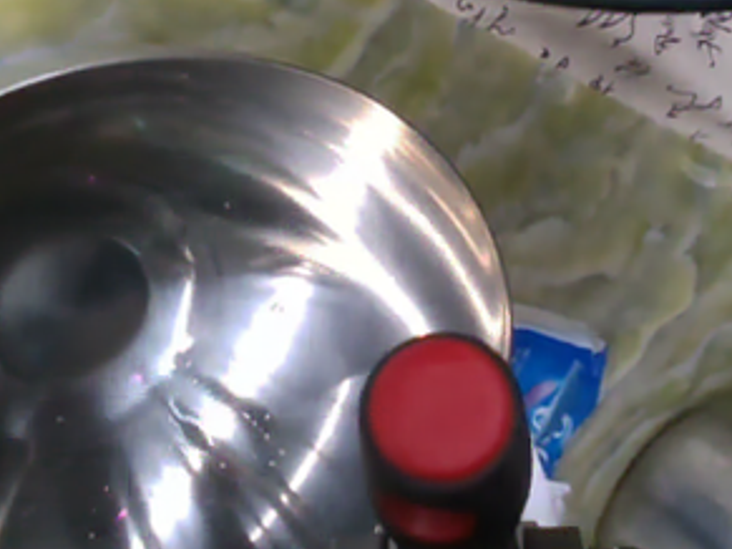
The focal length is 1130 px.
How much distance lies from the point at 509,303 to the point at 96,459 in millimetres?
175

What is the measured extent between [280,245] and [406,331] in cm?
6.3

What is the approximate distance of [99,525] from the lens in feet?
1.441

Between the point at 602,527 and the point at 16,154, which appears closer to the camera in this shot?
the point at 16,154

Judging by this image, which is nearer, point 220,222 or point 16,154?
point 16,154

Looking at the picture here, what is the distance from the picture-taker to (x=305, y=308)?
0.498 m

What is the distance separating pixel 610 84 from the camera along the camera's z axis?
60.5 centimetres

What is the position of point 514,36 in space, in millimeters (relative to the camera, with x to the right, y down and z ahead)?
(74, -119, 559)

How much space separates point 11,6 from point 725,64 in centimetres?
38.9

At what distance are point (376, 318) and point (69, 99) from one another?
0.178 m

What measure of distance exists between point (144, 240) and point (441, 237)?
0.133 m

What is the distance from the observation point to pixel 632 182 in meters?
0.644

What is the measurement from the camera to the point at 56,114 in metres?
0.355

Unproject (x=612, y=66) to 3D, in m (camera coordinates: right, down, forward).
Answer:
(0.131, -0.111, 0.593)

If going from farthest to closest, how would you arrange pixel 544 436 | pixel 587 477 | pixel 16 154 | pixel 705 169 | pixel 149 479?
pixel 587 477 > pixel 705 169 > pixel 544 436 > pixel 149 479 > pixel 16 154

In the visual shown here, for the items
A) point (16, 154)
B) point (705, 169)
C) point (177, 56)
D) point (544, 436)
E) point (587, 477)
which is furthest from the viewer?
point (587, 477)

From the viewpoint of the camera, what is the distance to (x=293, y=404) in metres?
0.506

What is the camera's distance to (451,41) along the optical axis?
54.2 centimetres

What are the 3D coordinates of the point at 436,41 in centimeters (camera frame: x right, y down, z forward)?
(3.3, -11.1, 53.8)

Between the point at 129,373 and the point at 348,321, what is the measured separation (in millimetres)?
102

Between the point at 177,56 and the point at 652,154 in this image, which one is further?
the point at 652,154

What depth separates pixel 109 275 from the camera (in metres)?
0.494

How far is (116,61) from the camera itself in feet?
1.105
